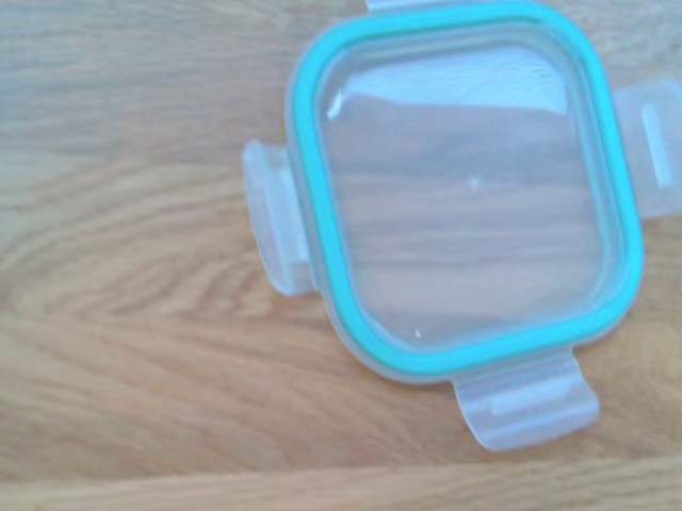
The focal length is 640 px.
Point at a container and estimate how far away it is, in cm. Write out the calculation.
Position in the image: (460, 188)
Endpoints: (289, 93), (635, 296)
Apparent size = √((635 - 289)² + (296 - 93)²) = 401 px
Real size ≈ 15.2 cm
Depth = focal length · real size / apparent size = 640 · 15.2 / 401 = 24.3 cm
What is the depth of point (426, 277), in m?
0.239
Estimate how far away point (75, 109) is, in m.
0.217
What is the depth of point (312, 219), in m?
0.225
